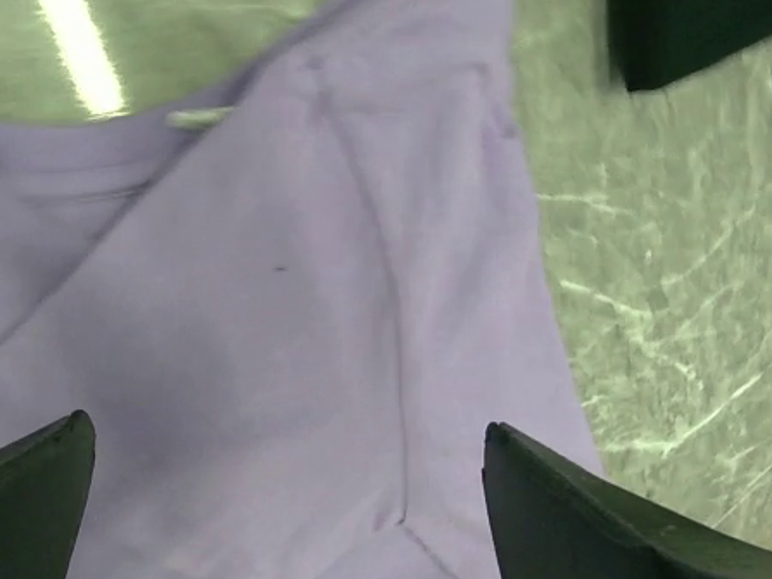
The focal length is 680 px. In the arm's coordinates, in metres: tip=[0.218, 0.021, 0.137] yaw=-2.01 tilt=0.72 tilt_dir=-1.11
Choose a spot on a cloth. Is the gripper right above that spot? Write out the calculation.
Cloth: pixel (287, 303)
Spot straight below the gripper: (136, 298)
Offset right in the picture ~ 0.063 m
Offset up in the picture ~ -0.009 m
Picture right, in the arm's axes = (cos(yaw), sin(yaw)) = (cos(-2.01), sin(-2.01)) = (-0.425, -0.905)
Picture up, in the arm's axes = (-sin(yaw), cos(yaw)) = (0.905, -0.425)
Move = offset right * picture right + offset up * picture up = 0.063 * (-0.425, -0.905) + (-0.009) * (0.905, -0.425) = (-0.035, -0.053) m
New position = tip + move = (0.218, 0.021) + (-0.035, -0.053) = (0.183, -0.032) m
Length of the move = sqrt((-0.035)**2 + (-0.053)**2) = 0.064 m
Lined up (within 0.02 m)? 0.064 >= 0.02, so no
